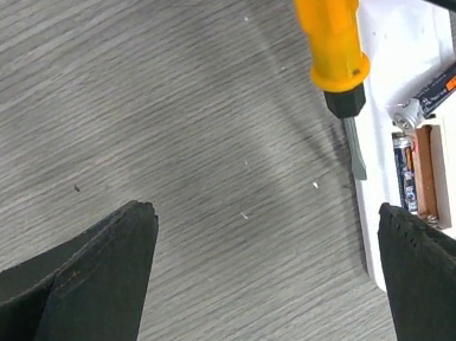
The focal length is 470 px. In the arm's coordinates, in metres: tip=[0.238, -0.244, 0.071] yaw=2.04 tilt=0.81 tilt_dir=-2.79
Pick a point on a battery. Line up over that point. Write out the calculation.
Battery: pixel (403, 143)
Spot straight below the gripper: (251, 189)
Error right in the picture ≈ 0.066 m
Error up in the picture ≈ 0.020 m
Picture right, in the arm's axes = (cos(yaw), sin(yaw)) = (cos(2.04), sin(2.04)) = (-0.452, 0.892)
Picture up, in the arm's axes = (-sin(yaw), cos(yaw)) = (-0.892, -0.452)
Move = error right · picture right + error up · picture up = 0.066 · (-0.452, 0.892) + 0.020 · (-0.892, -0.452) = (-0.048, 0.050) m
Goal = tip + move = (0.238, -0.244) + (-0.048, 0.050) = (0.190, -0.194) m
Length of the move = √((-0.048)² + 0.050²) = 0.069 m
Lined up to begin with (within 0.02 m)? 0.069 ≥ 0.02, so no
